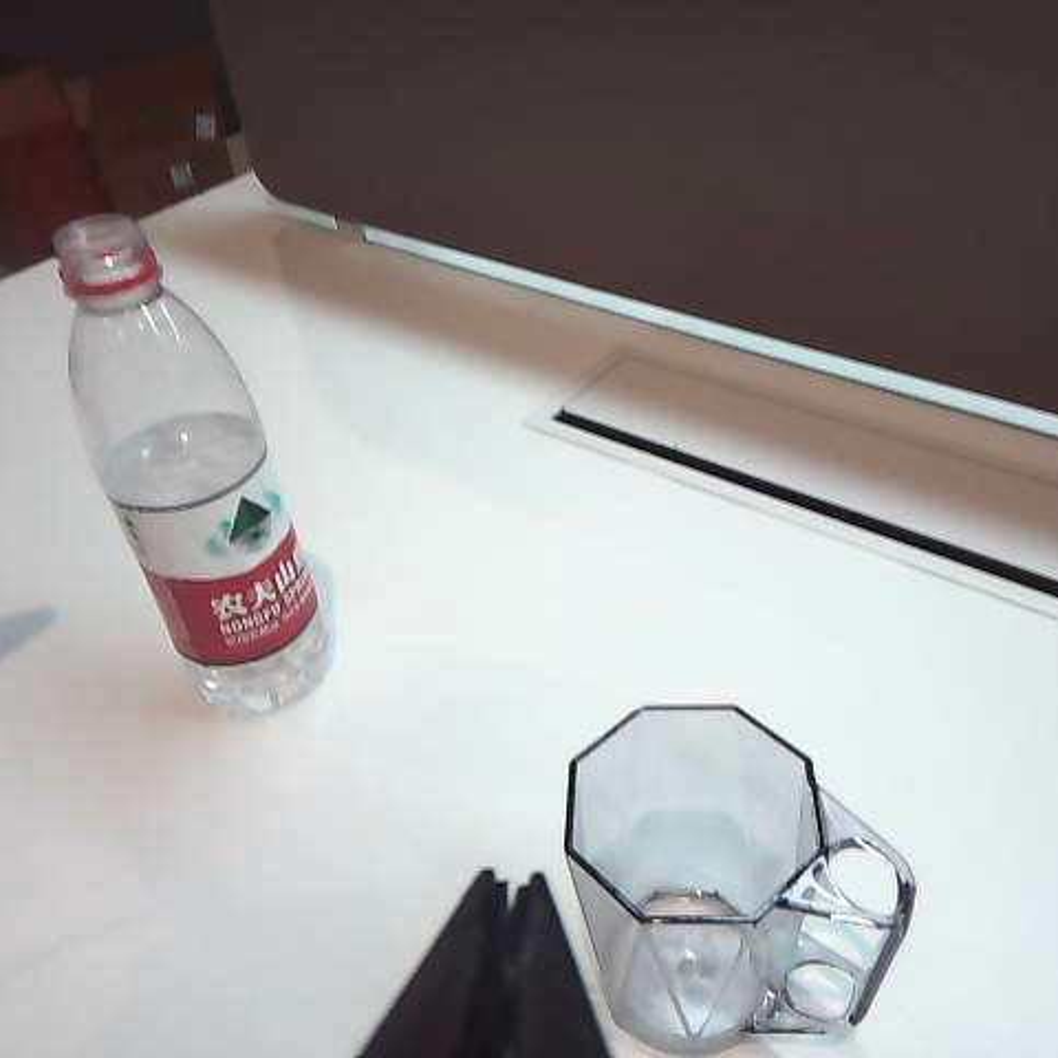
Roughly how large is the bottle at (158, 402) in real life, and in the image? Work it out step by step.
Physical size: about 22.4 cm
Edge pixels: (78, 221), (291, 701)
Size in the image = sqrt((291 - 78)^2 + (701 - 221)^2) = 525 px
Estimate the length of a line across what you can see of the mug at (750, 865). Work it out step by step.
Physical size: about 9.3 cm
Edge pixels: (578, 896), (884, 842)
Size in the image = sqrt((884 - 578)^2 + (896 - 842)^2) = 311 px
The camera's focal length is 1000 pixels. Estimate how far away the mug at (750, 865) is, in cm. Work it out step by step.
Distance from the camera = focal length * physical size / size in the image = 1000 * 9.3 / 311 = 29.9 cm
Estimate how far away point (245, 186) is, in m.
0.979
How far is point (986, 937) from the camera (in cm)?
37.7
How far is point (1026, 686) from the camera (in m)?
0.471
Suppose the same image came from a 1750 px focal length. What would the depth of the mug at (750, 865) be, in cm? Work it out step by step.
Distance from the camera = focal length * physical size / size in the image = 1750 * 9.3 / 311 = 52.3 cm
